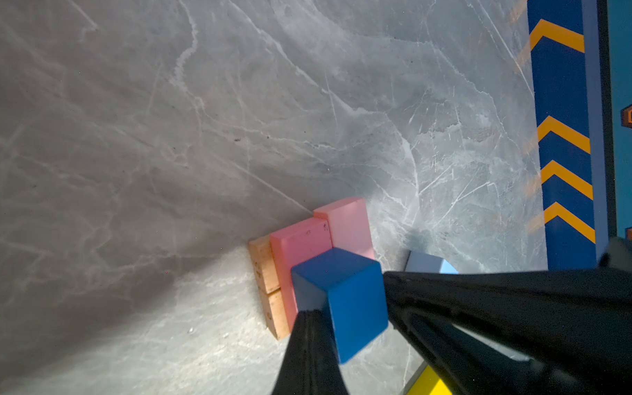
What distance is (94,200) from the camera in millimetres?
93

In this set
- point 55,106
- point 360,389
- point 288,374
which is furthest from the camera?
point 360,389

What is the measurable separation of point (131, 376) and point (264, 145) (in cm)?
11.8

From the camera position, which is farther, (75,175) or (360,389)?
(360,389)

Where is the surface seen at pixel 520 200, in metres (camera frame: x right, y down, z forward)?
(0.321, 0.004, 0.377)

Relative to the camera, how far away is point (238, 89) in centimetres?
12.5

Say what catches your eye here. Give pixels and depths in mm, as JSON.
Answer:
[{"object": "cube", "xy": [340, 300], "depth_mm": 89}]

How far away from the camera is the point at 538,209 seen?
430 millimetres

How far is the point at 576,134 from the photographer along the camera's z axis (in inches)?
17.64

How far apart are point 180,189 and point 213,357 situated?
8.3 centimetres

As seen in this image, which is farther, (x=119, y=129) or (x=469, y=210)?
(x=469, y=210)

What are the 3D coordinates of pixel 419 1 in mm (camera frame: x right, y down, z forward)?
(96, -172, 217)

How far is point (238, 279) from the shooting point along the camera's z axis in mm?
128

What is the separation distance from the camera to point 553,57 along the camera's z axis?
1.440ft

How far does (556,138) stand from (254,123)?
2.016ft

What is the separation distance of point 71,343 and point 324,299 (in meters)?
0.102

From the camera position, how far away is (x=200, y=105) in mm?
114

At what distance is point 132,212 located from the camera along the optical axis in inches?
3.96
